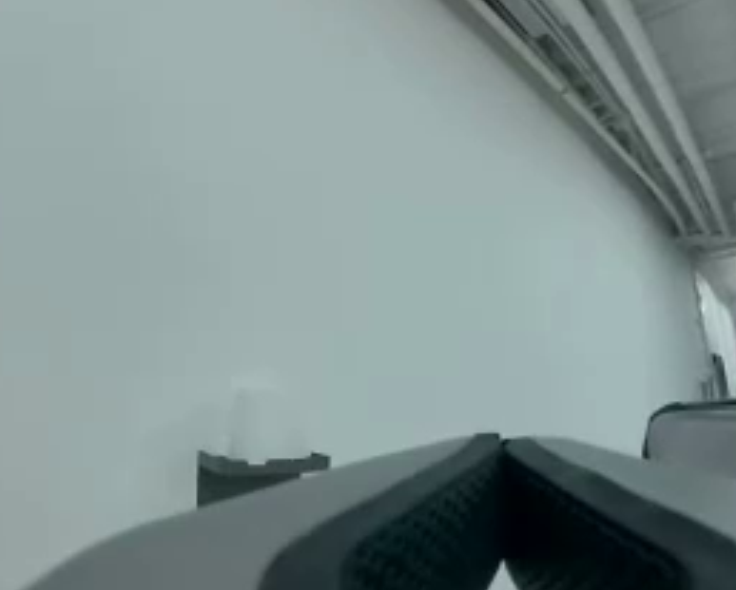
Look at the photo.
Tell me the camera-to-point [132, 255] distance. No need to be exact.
Roughly 59 cm from the viewpoint.

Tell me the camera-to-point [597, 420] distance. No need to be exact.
Roughly 139 cm from the viewpoint.

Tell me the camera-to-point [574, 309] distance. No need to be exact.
Roughly 142 cm from the viewpoint.

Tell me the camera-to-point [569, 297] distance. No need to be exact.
Roughly 140 cm from the viewpoint.

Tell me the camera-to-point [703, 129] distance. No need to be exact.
Roughly 221 cm from the viewpoint.

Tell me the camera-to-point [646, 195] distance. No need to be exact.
Roughly 255 cm from the viewpoint.

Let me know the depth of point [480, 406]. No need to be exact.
About 100 cm from the camera.

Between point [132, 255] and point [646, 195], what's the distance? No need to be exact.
Best guess: 306 cm.

